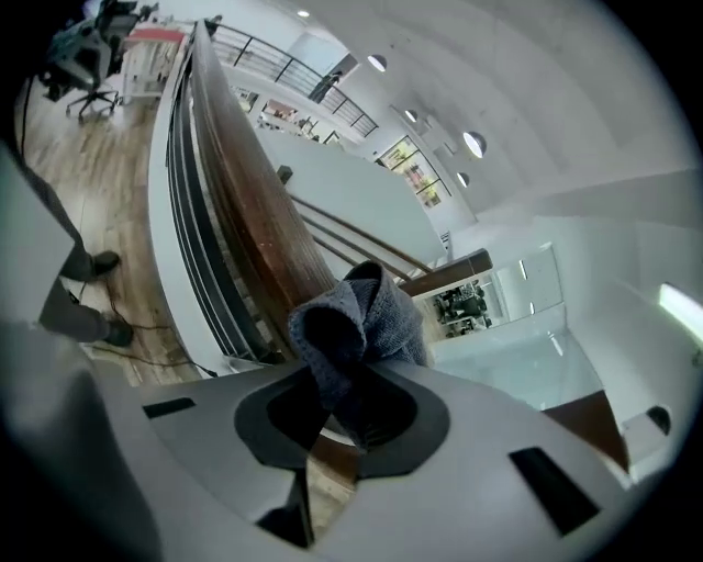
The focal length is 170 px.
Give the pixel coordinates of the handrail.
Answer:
(247, 208)

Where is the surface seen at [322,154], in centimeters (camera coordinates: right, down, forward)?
(-32.5, -145.4, 167.3)

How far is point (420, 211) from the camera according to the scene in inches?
52.41

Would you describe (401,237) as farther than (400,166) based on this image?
No

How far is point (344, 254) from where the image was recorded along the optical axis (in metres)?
1.799

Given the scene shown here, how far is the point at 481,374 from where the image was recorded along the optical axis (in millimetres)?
1866

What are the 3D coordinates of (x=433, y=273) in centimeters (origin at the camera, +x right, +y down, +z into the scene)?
(67.8, -3.4, 127.1)

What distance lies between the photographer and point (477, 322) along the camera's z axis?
3444mm

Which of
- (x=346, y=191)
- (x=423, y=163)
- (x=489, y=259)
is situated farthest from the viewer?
(x=423, y=163)

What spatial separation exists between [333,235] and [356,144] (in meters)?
7.299

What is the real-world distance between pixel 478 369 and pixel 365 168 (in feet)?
10.308

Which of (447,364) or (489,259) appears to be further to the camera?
(447,364)

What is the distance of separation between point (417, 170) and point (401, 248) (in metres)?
6.435

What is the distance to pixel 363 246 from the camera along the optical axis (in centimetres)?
166.7

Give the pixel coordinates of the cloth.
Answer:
(358, 318)

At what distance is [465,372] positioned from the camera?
6.922 feet

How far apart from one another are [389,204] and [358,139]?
7.279m

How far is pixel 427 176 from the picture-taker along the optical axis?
573.1 centimetres

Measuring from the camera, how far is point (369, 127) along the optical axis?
18.729ft
